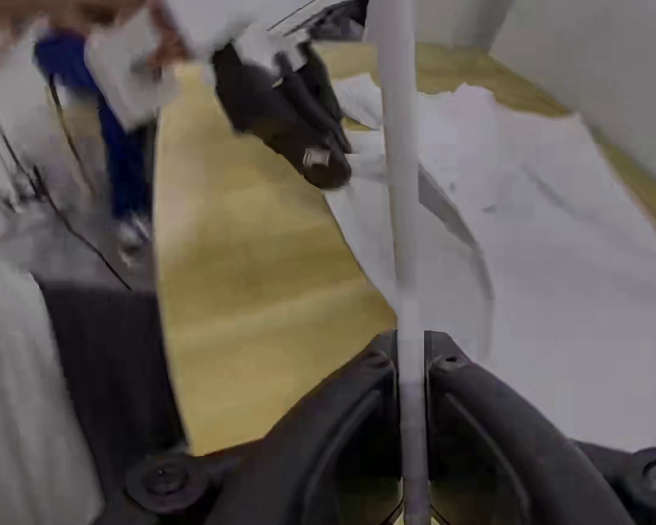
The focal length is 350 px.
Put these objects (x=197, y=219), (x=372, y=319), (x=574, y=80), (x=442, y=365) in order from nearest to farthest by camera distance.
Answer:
(x=442, y=365) → (x=372, y=319) → (x=197, y=219) → (x=574, y=80)

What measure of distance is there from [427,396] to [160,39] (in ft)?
0.88

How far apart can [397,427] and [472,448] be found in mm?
26

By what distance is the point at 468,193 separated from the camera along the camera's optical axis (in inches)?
13.79

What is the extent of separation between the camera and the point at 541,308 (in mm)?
251

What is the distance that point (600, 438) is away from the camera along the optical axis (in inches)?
7.13

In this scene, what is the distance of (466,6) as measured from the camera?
62.6 centimetres

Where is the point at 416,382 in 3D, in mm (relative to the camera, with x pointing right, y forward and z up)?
(23, 93, -34)

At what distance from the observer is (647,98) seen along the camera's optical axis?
1.192ft

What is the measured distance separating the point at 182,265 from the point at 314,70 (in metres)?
0.20

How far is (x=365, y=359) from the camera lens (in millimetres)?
97

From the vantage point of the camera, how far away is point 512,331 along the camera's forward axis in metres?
0.24

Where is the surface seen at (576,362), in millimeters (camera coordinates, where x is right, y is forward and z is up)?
(184, 218, -90)

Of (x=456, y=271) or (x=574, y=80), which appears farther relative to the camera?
(x=574, y=80)

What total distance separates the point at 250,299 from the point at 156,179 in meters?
0.20

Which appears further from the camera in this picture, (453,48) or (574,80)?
(453,48)

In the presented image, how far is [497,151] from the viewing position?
1.317 feet

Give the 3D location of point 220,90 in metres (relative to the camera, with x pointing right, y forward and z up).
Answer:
(-0.074, 0.198, 0.103)

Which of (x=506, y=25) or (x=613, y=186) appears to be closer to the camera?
(x=613, y=186)

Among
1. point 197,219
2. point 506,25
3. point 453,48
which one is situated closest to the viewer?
point 197,219

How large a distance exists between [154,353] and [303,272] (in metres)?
0.19

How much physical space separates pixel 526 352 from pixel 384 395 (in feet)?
0.65

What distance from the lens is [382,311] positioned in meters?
0.27
